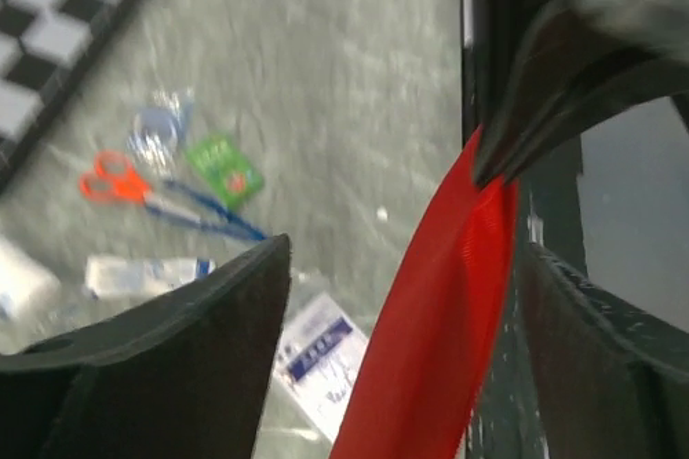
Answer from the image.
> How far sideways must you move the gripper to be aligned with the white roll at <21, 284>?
Left: 25.4cm
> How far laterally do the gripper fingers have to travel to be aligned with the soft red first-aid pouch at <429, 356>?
Right: 0.7cm
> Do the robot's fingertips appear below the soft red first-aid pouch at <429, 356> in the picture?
No
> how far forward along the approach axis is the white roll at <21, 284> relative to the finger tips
8.5cm
